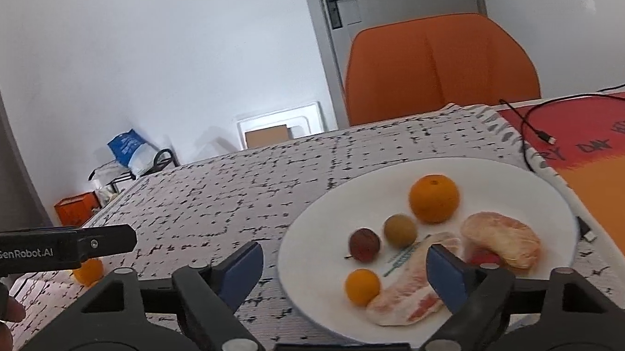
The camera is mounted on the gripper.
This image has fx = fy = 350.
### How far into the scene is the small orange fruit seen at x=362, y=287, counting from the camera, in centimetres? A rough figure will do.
21 cm

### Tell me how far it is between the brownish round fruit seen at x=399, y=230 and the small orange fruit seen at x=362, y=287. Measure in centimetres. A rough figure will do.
6 cm

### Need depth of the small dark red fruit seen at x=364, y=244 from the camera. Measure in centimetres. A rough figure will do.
25 cm

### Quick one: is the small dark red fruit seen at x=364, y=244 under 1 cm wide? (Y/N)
N

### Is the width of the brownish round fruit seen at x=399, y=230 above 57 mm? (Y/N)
N

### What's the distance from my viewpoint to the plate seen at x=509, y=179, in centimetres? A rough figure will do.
26 cm

